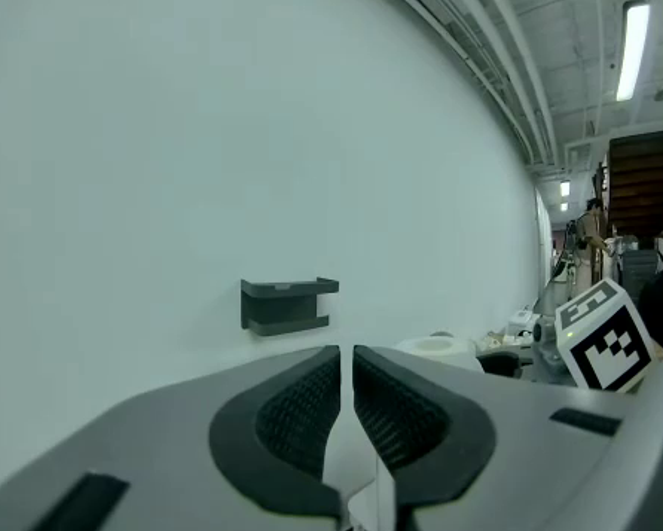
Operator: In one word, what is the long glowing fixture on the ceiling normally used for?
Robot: Lighting
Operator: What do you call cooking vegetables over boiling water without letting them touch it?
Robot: Steaming
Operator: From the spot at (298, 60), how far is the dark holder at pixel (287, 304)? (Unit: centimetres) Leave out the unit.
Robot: 62.3
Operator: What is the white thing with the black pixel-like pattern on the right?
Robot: A cube with printed markers
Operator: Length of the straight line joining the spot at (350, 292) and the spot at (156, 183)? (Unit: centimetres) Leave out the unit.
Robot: 49.0
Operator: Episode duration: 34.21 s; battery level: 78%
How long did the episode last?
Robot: The episode lasted 34.21 seconds.
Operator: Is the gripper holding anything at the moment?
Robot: No, there is nothing between its two fingers.
